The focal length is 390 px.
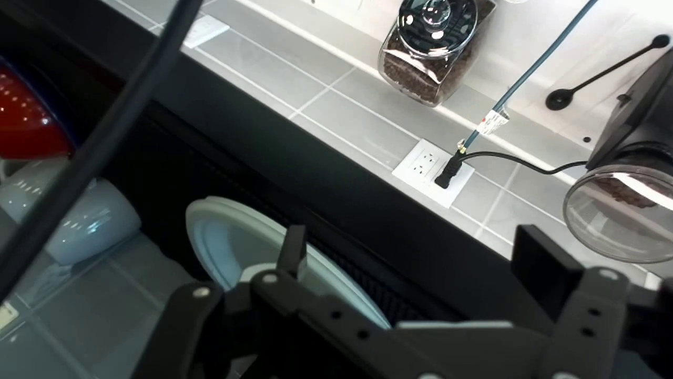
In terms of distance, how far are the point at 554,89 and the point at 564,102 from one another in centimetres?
3.3

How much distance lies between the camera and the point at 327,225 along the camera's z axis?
21.6 centimetres

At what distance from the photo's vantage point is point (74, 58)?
0.291 meters

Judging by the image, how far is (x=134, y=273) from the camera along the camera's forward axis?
0.521 metres

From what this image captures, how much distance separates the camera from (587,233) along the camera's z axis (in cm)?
50.0

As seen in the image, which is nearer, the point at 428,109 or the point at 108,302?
the point at 108,302

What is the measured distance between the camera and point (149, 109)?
0.265 metres

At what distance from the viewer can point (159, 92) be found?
250mm

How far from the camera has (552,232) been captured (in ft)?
2.114

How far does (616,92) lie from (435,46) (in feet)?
1.087

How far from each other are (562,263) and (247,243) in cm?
20.3

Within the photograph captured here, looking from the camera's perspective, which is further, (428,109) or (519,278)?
(428,109)

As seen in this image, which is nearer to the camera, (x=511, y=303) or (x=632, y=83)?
(x=511, y=303)

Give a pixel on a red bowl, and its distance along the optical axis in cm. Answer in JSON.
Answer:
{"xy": [31, 118], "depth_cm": 35.7}

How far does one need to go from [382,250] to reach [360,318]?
11.8cm

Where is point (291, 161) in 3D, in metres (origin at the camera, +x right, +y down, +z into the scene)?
(-0.029, -0.018, 0.233)

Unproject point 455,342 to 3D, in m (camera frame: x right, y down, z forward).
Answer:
(0.027, 0.035, 0.090)

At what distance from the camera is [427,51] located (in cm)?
65.0
